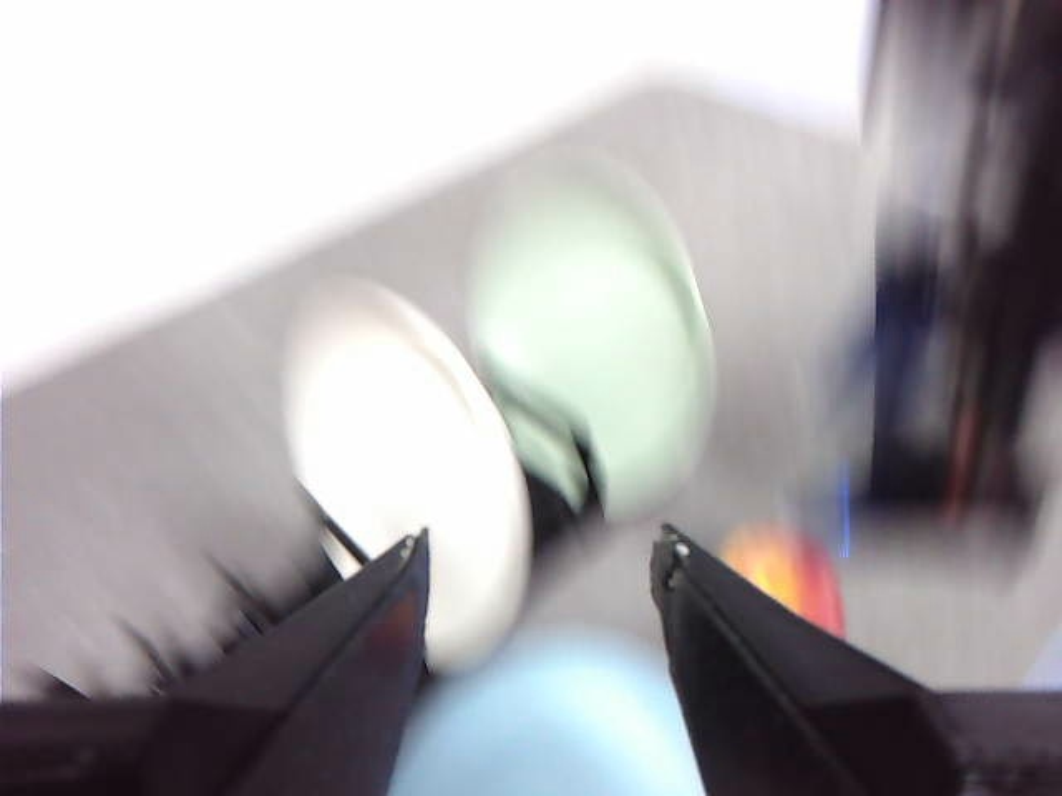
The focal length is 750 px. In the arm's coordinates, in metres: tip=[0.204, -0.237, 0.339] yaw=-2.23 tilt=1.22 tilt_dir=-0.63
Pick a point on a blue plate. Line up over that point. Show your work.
Blue plate: at (548, 722)
Going straight down, the gripper lands: below the image
Gap right in the image: about -0.025 m
Gap up in the image: about 0.135 m
Image right, in the arm's axes = (cos(yaw), sin(yaw)) = (cos(-2.23), sin(-2.23)) = (-0.612, -0.790)
Image up, in the arm's axes = (-sin(yaw), cos(yaw)) = (0.790, -0.612)
Move = gap right * image right + gap up * image up = -0.025 * (-0.612, -0.790) + 0.135 * (0.790, -0.612) = (0.122, -0.063) m
New position = tip + move = (0.204, -0.237) + (0.122, -0.063) = (0.326, -0.300) m
Length of the move = sqrt(0.122^2 + (-0.063)^2) = 0.137 m
Lined up already (within 0.02 m)? 0.137 >= 0.02, so no
